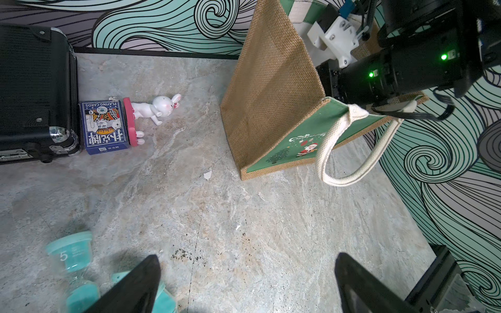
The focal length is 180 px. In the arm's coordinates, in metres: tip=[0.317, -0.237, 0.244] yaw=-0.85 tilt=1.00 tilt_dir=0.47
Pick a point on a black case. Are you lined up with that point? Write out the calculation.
Black case: at (39, 89)
Spot straight below the gripper: (197, 258)
Offset right in the image ≈ -0.253 m
Offset up in the image ≈ 0.202 m
Image right, in the arm's axes = (cos(yaw), sin(yaw)) = (cos(-0.85), sin(-0.85)) = (0.660, -0.751)
Image up, in the arm's axes = (-sin(yaw), cos(yaw)) = (0.751, 0.660)
Move = offset right × image right + offset up × image up = -0.253 × (0.660, -0.751) + 0.202 × (0.751, 0.660) = (-0.015, 0.323) m
Goal = tip + move = (0.317, -0.237) + (-0.015, 0.323) = (0.302, 0.086) m
Distance to move = √((-0.015)² + 0.323²) = 0.323 m
Lined up (within 0.02 m)? 0.323 ≥ 0.02, so no
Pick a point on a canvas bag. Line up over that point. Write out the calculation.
Canvas bag: at (279, 114)
Spot straight below the gripper: (197, 258)
Offset right in the image ≈ 0.074 m
Offset up in the image ≈ 0.171 m
Image right, in the arm's axes = (cos(yaw), sin(yaw)) = (cos(-0.85), sin(-0.85)) = (0.660, -0.751)
Image up, in the arm's axes = (-sin(yaw), cos(yaw)) = (0.751, 0.660)
Move = offset right × image right + offset up × image up = 0.074 × (0.660, -0.751) + 0.171 × (0.751, 0.660) = (0.177, 0.057) m
Goal = tip + move = (0.317, -0.237) + (0.177, 0.057) = (0.494, -0.180) m
Distance to move = √(0.177² + 0.057²) = 0.186 m
Lined up already (within 0.02 m)? 0.186 ≥ 0.02, so no
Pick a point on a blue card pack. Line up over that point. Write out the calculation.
Blue card pack: at (103, 116)
Spot straight below the gripper: (197, 258)
Offset right in the image ≈ -0.188 m
Offset up in the image ≈ 0.207 m
Image right, in the arm's axes = (cos(yaw), sin(yaw)) = (cos(-0.85), sin(-0.85)) = (0.660, -0.751)
Image up, in the arm's axes = (-sin(yaw), cos(yaw)) = (0.751, 0.660)
Move = offset right × image right + offset up × image up = -0.188 × (0.660, -0.751) + 0.207 × (0.751, 0.660) = (0.031, 0.278) m
Goal = tip + move = (0.317, -0.237) + (0.031, 0.278) = (0.348, 0.041) m
Distance to move = √(0.031² + 0.278²) = 0.280 m
Lined up already (within 0.02 m)? 0.280 ≥ 0.02, so no
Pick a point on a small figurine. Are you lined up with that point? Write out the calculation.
Small figurine: at (162, 106)
Spot straight below the gripper: (197, 258)
Offset right in the image ≈ -0.100 m
Offset up in the image ≈ 0.244 m
Image right, in the arm's axes = (cos(yaw), sin(yaw)) = (cos(-0.85), sin(-0.85)) = (0.660, -0.751)
Image up, in the arm's axes = (-sin(yaw), cos(yaw)) = (0.751, 0.660)
Move = offset right × image right + offset up × image up = -0.100 × (0.660, -0.751) + 0.244 × (0.751, 0.660) = (0.117, 0.236) m
Goal = tip + move = (0.317, -0.237) + (0.117, 0.236) = (0.434, -0.001) m
Distance to move = √(0.117² + 0.236²) = 0.263 m
Lined up (within 0.02 m)? 0.263 ≥ 0.02, so no
